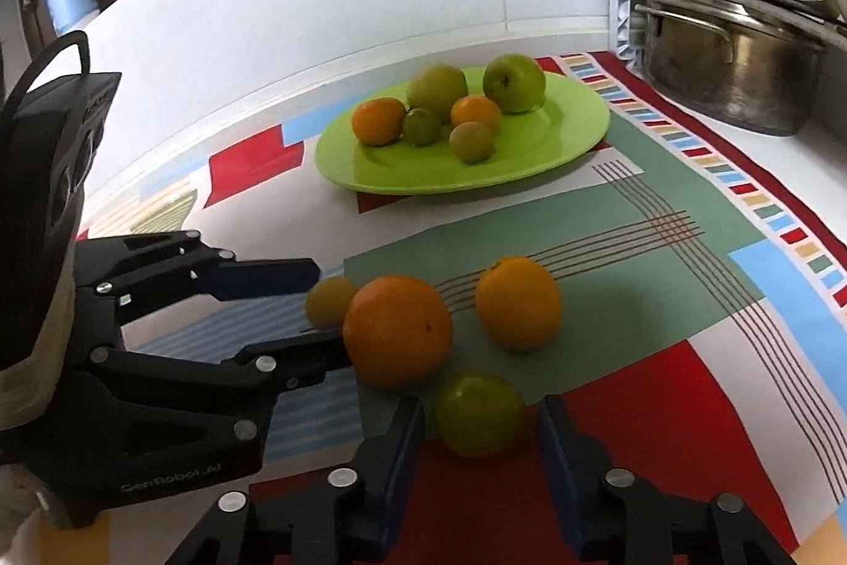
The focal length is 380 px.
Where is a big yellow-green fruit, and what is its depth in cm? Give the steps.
Location: (479, 411)
Opposite edges: (435, 414), (526, 414)
Size in pixels = 526 - 435 = 91 px
True size ≈ 2.8 cm
Distance = focal length · true size / size in pixels = 380 · 2.8 / 91 = 11.7 cm
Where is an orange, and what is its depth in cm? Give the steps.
Location: (397, 322)
Opposite edges: (378, 277), (416, 383)
Size in pixels = √((416 - 378)² + (383 - 277)²) = 113 px
True size ≈ 3.9 cm
Distance = focal length · true size / size in pixels = 380 · 3.9 / 113 = 13.1 cm
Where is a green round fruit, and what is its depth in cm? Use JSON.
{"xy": [421, 126], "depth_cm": 24.2}
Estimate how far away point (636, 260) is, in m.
0.170
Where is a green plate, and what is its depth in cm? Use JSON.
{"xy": [537, 140], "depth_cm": 23.7}
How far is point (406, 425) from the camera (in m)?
0.103
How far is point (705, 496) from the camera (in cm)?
10.1
